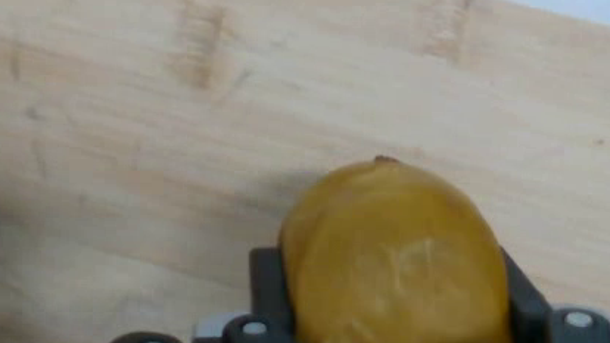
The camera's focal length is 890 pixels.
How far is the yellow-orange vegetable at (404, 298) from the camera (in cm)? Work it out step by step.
Physical size ≈ 3.9 cm
Opposite edges: (295, 313), (506, 284)
Size in the image = sqrt((506 - 295)^2 + (313 - 284)^2) = 213 px
Distance = focal length * physical size / size in the image = 890 * 3.9 / 213 = 16.3 cm
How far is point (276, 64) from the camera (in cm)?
20.9
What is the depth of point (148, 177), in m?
0.207
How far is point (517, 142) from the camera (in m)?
0.206
